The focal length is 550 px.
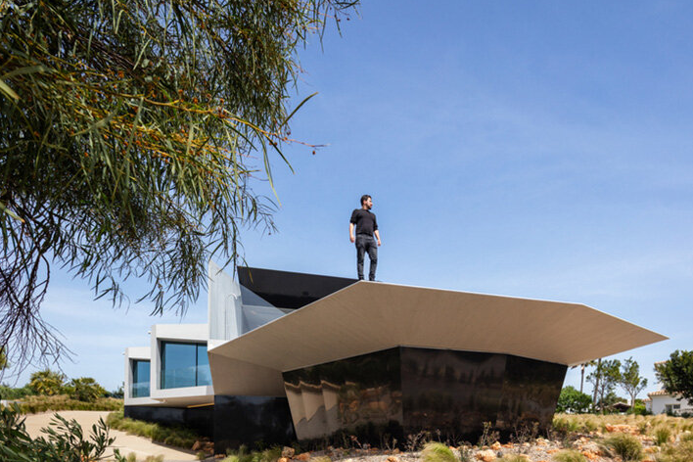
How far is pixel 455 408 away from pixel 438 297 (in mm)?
2949

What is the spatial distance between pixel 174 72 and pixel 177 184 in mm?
1039

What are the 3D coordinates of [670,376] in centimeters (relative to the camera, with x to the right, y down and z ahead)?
(1958, 877, 3293)

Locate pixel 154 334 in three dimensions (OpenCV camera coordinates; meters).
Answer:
(-8.85, 4.76, 25.56)

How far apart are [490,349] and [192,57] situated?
28.5ft

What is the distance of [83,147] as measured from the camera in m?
3.36

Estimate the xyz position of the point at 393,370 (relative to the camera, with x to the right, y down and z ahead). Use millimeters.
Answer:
(919, 2697, 10647)

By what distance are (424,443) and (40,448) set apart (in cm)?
788

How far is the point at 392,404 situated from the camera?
1073 centimetres

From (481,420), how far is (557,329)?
2375 millimetres

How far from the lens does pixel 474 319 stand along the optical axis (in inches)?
391

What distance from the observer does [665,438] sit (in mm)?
10358

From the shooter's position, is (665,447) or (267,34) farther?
(665,447)

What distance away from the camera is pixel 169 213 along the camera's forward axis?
5.45m

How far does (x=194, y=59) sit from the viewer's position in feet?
13.4

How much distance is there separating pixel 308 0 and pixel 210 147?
2111 mm

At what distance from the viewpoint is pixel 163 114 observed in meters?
3.56

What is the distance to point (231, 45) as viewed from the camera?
4668 millimetres

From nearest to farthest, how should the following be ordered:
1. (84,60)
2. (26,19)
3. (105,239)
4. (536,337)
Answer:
1. (26,19)
2. (84,60)
3. (105,239)
4. (536,337)

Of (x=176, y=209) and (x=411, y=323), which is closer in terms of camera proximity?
(x=176, y=209)

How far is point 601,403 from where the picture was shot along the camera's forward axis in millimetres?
41398

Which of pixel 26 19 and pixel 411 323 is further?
pixel 411 323

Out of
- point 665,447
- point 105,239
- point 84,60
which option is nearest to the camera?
point 84,60
